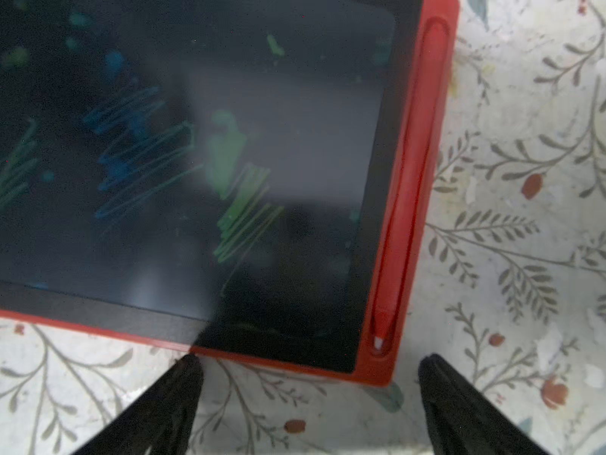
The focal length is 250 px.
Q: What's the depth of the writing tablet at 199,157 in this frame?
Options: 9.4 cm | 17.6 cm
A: 9.4 cm
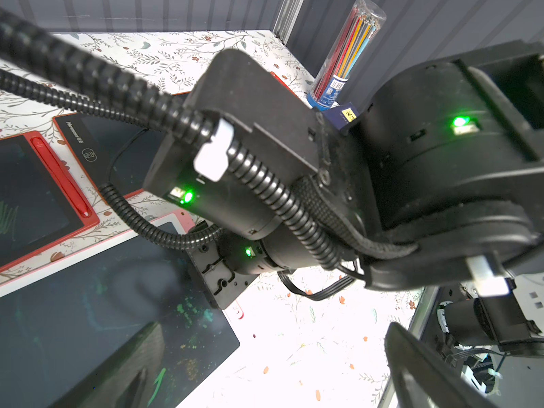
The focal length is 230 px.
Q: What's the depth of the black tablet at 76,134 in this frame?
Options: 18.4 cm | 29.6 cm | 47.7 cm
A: 29.6 cm
